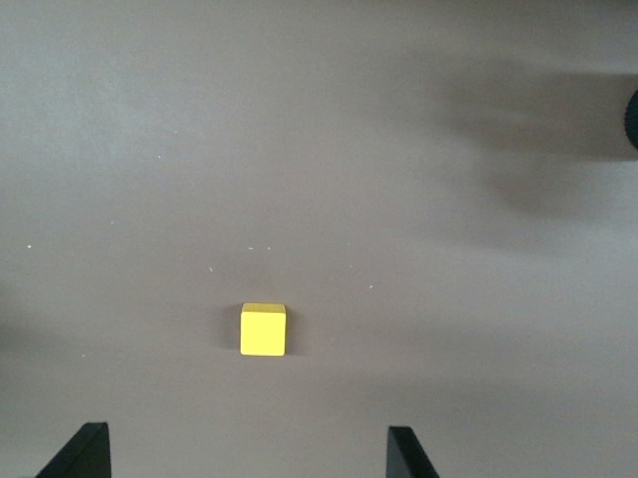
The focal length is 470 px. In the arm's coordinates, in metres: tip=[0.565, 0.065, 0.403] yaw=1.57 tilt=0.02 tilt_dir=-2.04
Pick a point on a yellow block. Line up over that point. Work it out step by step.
Yellow block: at (263, 319)
Spot straight below the gripper: (276, 278)
Offset right in the picture ~ -0.015 m
Offset up in the picture ~ -0.039 m
Picture right, in the arm's axes = (cos(yaw), sin(yaw)) = (cos(1.57), sin(1.57)) = (0.001, 1.000)
Picture up, in the arm's axes = (-sin(yaw), cos(yaw)) = (-1.000, 0.001)
Move = offset right * picture right + offset up * picture up = -0.015 * (0.001, 1.000) + (-0.039) * (-1.000, 0.001) = (0.039, -0.015) m
New position = tip + move = (0.565, 0.065) + (0.039, -0.015) = (0.604, 0.050) m
Distance to move = sqrt(0.039**2 + (-0.015)**2) = 0.042 m
Lined up to begin with (within 0.02 m)? 0.042 >= 0.02, so no
